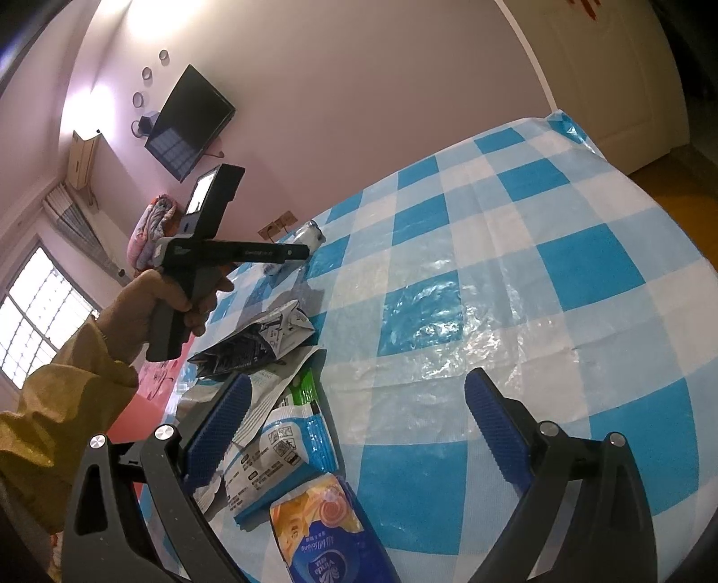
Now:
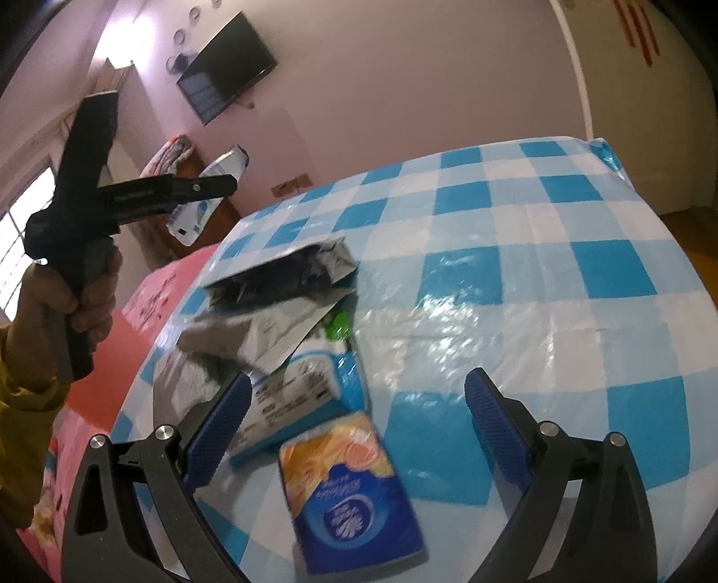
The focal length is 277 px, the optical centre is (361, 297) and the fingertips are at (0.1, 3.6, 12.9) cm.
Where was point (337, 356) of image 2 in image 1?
[305, 420]
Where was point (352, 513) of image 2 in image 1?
[330, 564]
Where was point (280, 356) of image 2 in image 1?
[253, 428]
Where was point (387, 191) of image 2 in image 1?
[349, 226]
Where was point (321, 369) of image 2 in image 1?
[288, 437]
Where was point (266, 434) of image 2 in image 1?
[256, 497]
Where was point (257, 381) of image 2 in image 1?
[240, 451]
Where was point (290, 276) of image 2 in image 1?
[247, 352]
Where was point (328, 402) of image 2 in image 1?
[300, 466]
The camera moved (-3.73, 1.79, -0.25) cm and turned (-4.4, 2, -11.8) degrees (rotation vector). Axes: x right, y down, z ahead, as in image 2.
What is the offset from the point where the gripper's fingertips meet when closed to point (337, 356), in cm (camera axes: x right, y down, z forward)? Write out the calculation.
In image 1: (305, 420)
Lens distortion: too large to triangulate
Depth: about 15.3 cm
Right of the camera = (x - centre x) * depth / focal length = (337 - 361) * 15.3 / 277 = -1.3 cm
Down from the camera = (y - centre y) * depth / focal length = (356 - 297) * 15.3 / 277 = 3.3 cm
Offset = (right, down, depth) - fingertips = (-1.3, 3.3, 15.3) - (0.1, 3.6, 12.9) = (-1.4, -0.3, 2.4) cm
Between the fingers? no
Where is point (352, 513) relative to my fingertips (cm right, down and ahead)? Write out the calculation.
In image 1: (330, 564)
Lens distortion: too large to triangulate
Depth: about 9.2 cm
Right of the camera: about -0.4 cm
Down from the camera: about 9.3 cm
Offset = (right, down, depth) - fingertips = (-0.4, 9.3, 9.2) - (0.1, 3.6, 12.9) = (-0.5, 5.7, -3.7) cm
Between the fingers? no
